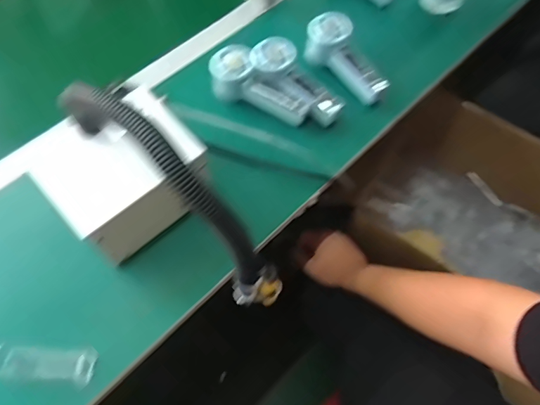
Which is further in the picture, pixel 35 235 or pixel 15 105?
pixel 15 105

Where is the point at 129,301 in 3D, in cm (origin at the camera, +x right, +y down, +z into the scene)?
(-19.5, 13.6, 58.0)

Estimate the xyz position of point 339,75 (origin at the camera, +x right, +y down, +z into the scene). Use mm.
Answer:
(110, -199, 659)

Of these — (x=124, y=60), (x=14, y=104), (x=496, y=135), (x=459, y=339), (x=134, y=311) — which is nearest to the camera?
(x=459, y=339)

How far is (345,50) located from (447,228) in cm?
60.2

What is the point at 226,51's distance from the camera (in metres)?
0.612

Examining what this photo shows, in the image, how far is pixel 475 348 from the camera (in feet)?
1.641

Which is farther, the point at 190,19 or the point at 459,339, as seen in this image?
the point at 190,19

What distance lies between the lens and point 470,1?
994 millimetres

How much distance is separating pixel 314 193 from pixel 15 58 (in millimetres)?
1247

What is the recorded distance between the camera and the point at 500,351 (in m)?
0.463

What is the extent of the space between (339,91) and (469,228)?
571 mm

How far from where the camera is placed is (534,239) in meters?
1.004

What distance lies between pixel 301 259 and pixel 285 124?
0.796 feet

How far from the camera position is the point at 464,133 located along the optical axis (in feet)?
2.977

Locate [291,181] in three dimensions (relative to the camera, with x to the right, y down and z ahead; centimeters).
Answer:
(3.0, -3.0, 58.7)

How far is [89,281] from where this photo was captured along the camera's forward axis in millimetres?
572

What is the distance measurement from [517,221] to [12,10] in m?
1.501

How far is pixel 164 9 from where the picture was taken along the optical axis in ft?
3.570

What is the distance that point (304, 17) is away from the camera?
0.866 meters

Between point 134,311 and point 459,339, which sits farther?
point 134,311

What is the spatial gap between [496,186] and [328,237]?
499mm

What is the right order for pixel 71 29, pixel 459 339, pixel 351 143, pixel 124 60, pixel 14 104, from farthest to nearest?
pixel 14 104 > pixel 124 60 > pixel 71 29 > pixel 351 143 > pixel 459 339
